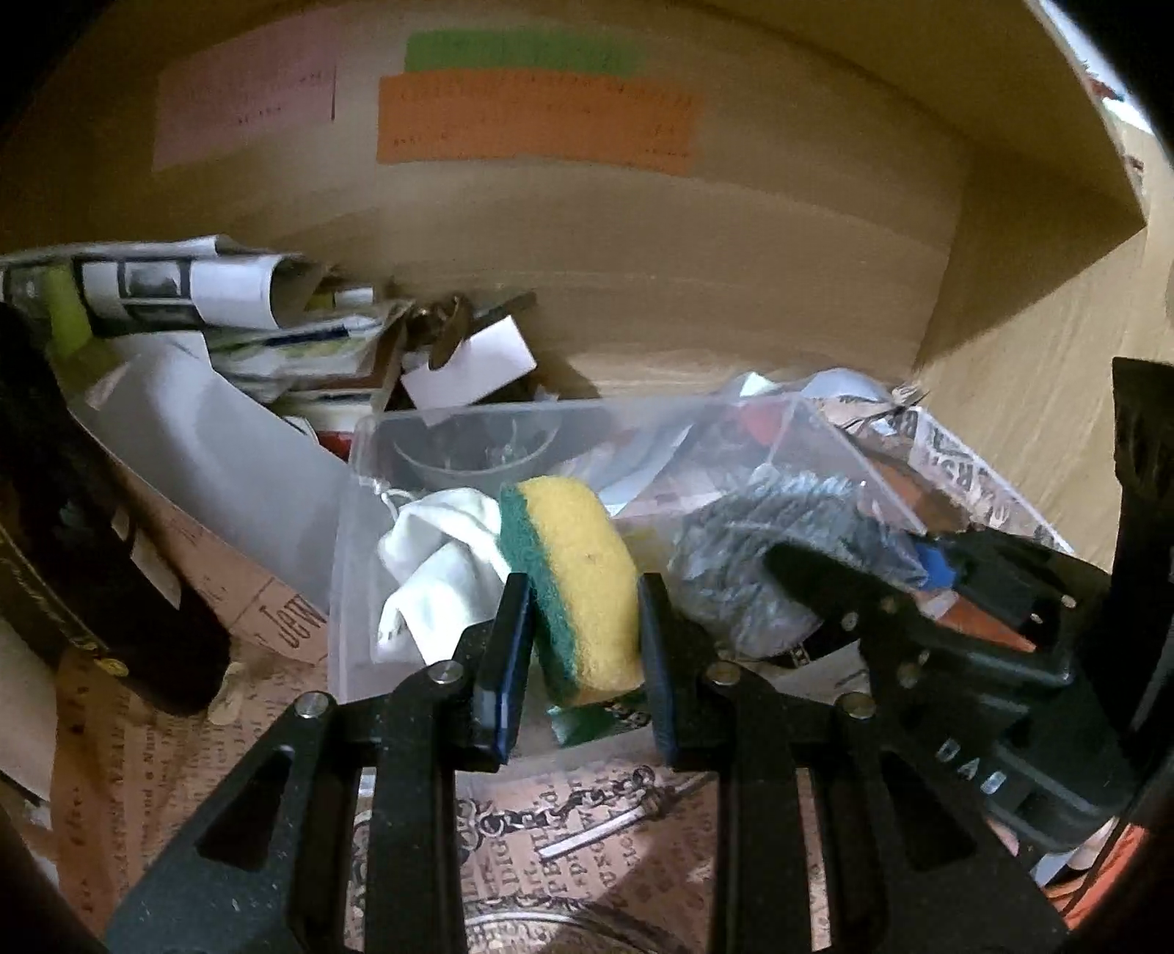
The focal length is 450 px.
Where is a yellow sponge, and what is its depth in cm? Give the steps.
Pixel: (560, 538)
Edges: (536, 600), (636, 566)
Size in pixels = √((636 - 536)² + (600 - 566)²) = 106 px
True size ≈ 2.7 cm
Distance = focal length · true size / size in pixels = 450 · 2.7 / 106 = 11.5 cm
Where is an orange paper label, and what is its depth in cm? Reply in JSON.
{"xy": [438, 114], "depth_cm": 19.5}
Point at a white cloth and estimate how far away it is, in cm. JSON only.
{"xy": [442, 555], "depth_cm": 13.5}
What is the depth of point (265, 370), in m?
0.156
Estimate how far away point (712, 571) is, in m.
0.144
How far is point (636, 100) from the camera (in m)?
0.212
